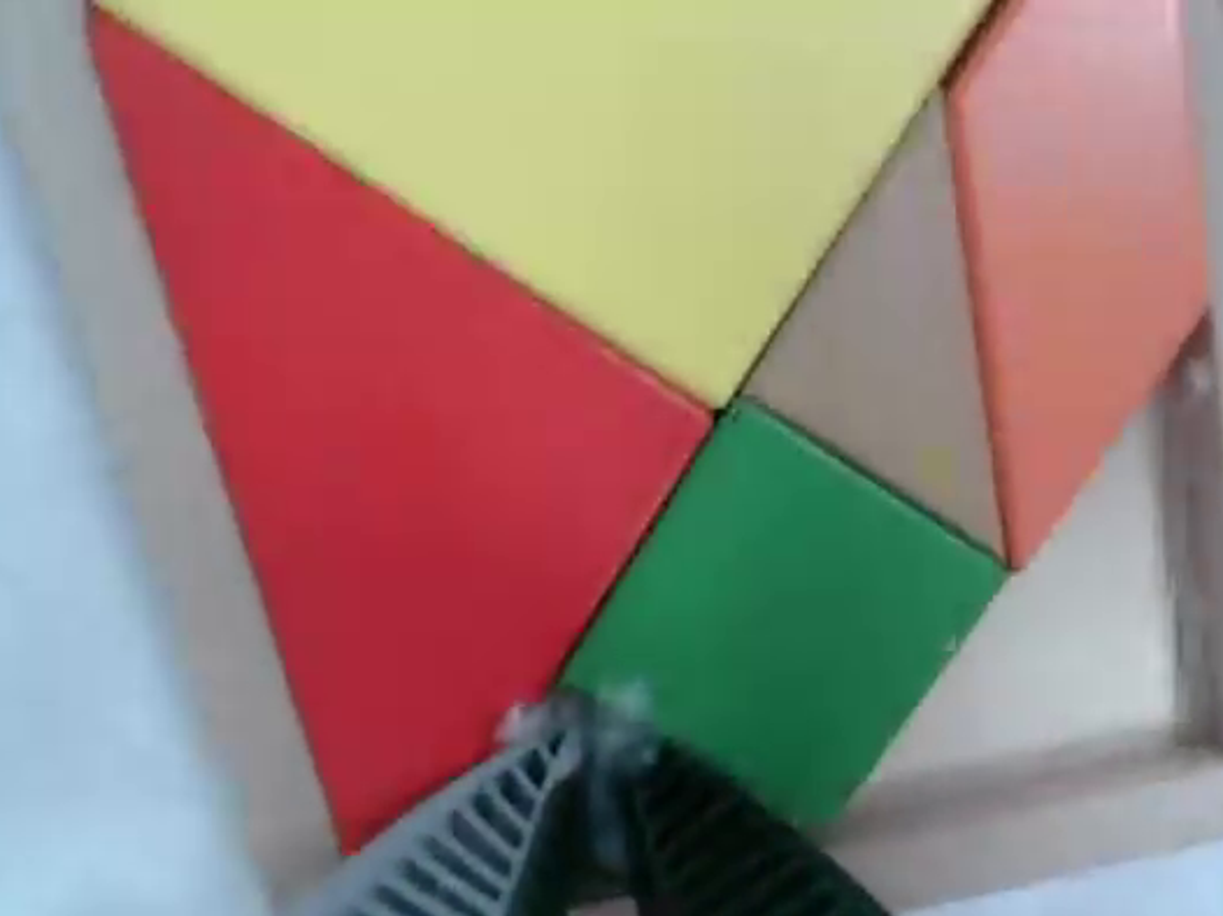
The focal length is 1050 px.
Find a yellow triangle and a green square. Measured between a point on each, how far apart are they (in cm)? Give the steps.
Yellow triangle: pixel (591, 140), depth ≈ 9.6 cm
Green square: pixel (798, 605), depth ≈ 10.7 cm
Offset across the image ≈ 4.8 cm
Depth offset = 10.7 - 9.6 = 1.1 cm
Straight-line distance = √(offset across the image² + depth offset²) = √(4.8² + 1.1²) = 4.9 cm
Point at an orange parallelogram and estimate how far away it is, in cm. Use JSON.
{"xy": [1077, 233], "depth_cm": 10.1}
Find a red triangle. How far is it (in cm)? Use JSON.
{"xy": [382, 489], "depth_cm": 10.2}
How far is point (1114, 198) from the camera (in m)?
0.101
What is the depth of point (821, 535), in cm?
10.6
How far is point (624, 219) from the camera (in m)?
0.098
